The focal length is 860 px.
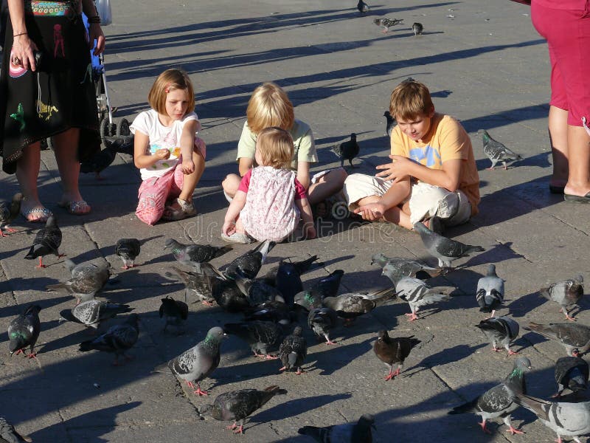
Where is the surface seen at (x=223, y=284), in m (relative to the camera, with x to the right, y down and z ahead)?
(-0.41, 0.36, 4.82)

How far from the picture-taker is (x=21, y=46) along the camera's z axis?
5641 millimetres

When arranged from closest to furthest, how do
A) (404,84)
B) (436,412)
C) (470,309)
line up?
(436,412), (470,309), (404,84)

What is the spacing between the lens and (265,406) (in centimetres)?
393

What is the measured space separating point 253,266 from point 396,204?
1.48m

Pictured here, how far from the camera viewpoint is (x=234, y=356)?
444 centimetres

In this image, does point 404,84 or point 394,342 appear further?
point 404,84

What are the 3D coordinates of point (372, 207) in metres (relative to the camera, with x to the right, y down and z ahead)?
(0.55, -0.10, 6.06)

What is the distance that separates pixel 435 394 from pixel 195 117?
3277 mm

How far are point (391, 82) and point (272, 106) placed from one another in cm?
552

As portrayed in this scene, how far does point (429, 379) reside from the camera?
4164 millimetres

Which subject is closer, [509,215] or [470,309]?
[470,309]

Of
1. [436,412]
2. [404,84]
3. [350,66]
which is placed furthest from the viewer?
[350,66]

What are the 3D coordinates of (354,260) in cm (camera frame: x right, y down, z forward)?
(39, 26, 568)

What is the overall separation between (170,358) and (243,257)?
1036 mm

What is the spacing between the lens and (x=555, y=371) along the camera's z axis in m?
3.98

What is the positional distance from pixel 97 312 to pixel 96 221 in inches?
79.7

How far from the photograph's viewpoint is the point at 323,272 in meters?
5.48

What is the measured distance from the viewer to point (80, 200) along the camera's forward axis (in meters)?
6.49

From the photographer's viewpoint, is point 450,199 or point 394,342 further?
point 450,199

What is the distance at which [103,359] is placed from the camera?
436 cm

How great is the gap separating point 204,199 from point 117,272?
1.55 metres

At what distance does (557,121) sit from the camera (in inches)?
269
